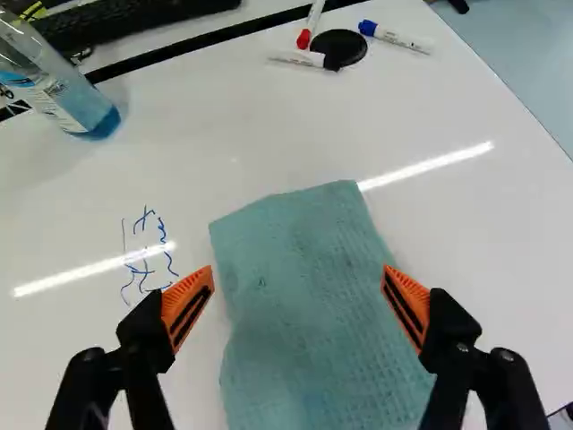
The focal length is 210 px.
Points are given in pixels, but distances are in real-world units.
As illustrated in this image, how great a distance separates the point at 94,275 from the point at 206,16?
1.528 ft

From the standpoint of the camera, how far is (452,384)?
87mm

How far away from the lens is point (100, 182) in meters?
0.285

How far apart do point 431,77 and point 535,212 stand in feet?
0.740

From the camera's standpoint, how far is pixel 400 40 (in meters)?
0.324

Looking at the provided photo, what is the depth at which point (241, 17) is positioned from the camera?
1.228 feet

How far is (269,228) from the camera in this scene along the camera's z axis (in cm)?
22.5

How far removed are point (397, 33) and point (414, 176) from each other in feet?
0.802

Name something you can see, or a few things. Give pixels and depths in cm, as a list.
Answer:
- towel [309, 296]: 19.9 cm
- black disc [339, 49]: 32.9 cm
- white table [259, 134]: 29.4 cm

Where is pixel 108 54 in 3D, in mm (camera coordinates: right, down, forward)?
(-332, -300, 368)

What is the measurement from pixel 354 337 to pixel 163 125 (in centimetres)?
36.5

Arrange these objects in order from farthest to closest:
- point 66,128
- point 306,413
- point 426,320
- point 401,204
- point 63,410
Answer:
point 66,128
point 401,204
point 306,413
point 426,320
point 63,410

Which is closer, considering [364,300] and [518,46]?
[364,300]

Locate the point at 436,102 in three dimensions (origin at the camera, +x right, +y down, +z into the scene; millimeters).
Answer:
(196, -166, 292)

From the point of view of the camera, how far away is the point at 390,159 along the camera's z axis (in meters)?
0.268

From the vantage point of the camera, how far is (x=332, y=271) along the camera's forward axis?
20.7 cm

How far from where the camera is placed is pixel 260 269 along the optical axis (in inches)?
8.30

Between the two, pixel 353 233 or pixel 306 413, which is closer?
pixel 306 413
